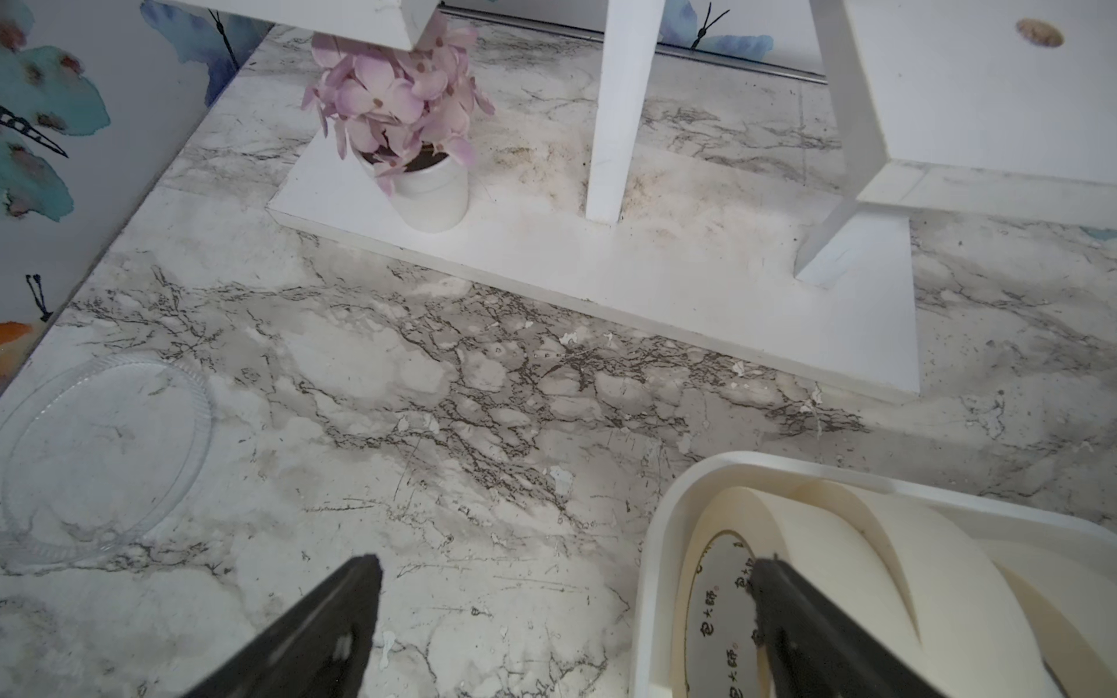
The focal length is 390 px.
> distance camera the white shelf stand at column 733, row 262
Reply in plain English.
It's 11.2 inches away.
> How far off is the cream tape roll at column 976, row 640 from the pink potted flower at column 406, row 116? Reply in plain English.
roughly 11.3 inches
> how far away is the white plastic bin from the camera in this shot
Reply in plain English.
Maybe 6.9 inches.
